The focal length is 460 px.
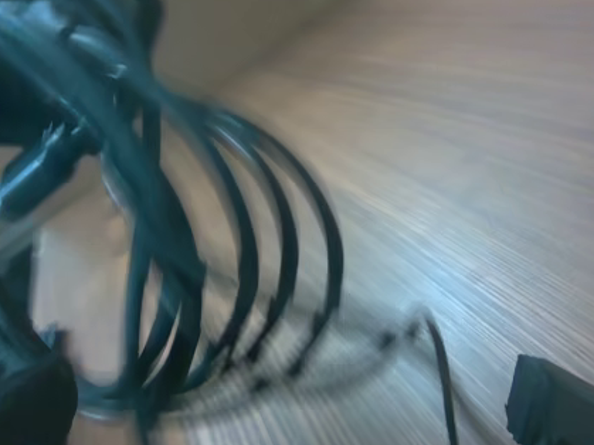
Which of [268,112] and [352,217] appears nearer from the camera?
[352,217]

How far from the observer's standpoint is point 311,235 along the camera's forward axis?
1.444ft

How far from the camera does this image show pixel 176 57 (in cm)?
85.2

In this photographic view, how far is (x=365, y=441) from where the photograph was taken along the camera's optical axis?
0.287 meters

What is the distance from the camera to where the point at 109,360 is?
0.478 meters

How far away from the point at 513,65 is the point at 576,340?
0.316 meters

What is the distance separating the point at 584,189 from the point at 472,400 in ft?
0.571

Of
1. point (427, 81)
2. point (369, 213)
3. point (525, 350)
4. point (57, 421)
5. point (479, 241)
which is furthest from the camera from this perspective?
point (427, 81)

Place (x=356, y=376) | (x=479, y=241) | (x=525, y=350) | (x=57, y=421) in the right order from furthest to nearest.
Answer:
(x=479, y=241) > (x=356, y=376) > (x=525, y=350) > (x=57, y=421)

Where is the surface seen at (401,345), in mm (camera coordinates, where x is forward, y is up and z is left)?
(318, -84, -72)

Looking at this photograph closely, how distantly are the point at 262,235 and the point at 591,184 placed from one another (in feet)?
0.974

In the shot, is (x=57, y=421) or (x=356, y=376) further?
(x=356, y=376)

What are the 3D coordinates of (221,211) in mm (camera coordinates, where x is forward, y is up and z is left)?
(566, 13, 92)

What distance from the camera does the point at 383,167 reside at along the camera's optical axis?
463 millimetres

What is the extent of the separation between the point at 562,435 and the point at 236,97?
2.627 feet

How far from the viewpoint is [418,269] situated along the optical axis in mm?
354

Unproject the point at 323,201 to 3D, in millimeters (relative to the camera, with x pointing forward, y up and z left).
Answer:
(461, 21, -27)

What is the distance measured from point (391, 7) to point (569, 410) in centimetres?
77.4

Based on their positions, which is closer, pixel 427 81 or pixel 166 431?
pixel 166 431

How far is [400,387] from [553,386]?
0.231 metres

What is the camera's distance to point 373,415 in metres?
0.295

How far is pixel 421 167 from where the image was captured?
0.433m

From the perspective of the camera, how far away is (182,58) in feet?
2.814
